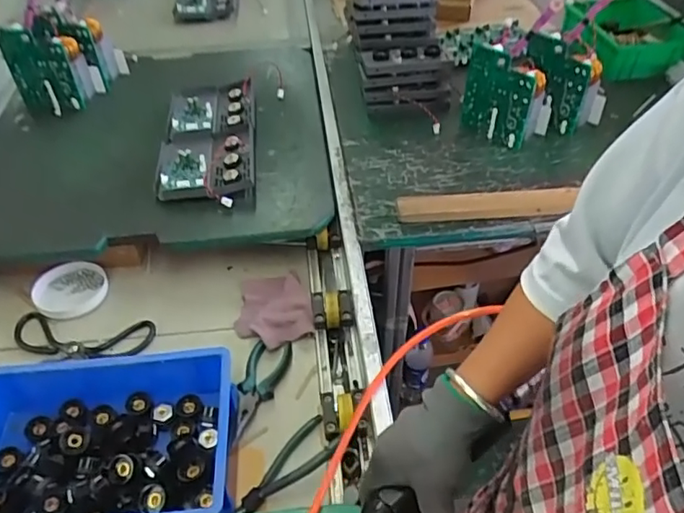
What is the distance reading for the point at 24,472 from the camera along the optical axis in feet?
1.998

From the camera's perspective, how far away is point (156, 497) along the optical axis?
591mm

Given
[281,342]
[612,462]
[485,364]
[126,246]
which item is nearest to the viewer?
[612,462]

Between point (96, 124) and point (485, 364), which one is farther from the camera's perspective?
point (96, 124)

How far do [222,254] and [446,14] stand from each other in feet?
2.762

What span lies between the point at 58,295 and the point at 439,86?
2.357ft

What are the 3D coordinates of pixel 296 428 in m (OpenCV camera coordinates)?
(-0.057, 0.214, 0.699)

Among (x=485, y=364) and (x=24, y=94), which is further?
(x=24, y=94)

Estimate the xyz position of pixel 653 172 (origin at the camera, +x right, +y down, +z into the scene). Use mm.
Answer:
(185, -50, 334)

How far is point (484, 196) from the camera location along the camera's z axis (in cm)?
83.9

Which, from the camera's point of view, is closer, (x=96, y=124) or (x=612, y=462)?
(x=612, y=462)

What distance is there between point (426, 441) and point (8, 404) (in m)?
0.524

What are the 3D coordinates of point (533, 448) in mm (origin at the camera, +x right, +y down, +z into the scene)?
(108, 108, 316)

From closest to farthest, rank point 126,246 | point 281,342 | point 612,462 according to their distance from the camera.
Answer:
point 612,462 → point 281,342 → point 126,246

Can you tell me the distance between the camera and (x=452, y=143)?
37.92 inches

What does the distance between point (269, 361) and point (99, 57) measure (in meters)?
0.673

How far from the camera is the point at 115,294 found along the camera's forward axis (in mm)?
839

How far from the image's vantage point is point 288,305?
2.601ft

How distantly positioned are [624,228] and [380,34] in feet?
2.805

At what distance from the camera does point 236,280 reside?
86.2 cm

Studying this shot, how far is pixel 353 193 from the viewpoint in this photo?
866 mm

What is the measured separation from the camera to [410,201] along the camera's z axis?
32.09 inches

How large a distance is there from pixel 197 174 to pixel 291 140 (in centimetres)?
19.1
